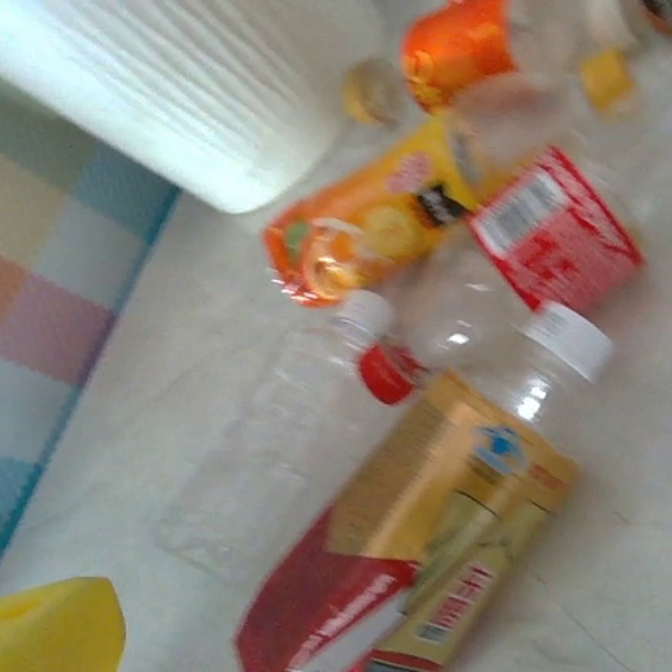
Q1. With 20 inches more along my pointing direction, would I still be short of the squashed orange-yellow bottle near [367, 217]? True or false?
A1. false

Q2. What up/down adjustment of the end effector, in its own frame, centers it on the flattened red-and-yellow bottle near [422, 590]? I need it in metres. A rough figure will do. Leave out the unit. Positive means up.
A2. -0.08

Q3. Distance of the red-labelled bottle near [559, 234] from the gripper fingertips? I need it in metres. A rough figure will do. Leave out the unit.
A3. 0.17

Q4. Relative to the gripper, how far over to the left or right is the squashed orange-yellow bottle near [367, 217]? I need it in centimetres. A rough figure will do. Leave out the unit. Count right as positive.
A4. -3

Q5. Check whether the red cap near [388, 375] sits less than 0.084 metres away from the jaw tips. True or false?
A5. false

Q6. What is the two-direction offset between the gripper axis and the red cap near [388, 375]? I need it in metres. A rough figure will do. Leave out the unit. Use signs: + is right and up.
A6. [-0.01, -0.05]

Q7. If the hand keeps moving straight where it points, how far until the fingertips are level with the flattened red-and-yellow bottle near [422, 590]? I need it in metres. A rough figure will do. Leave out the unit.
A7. 0.08

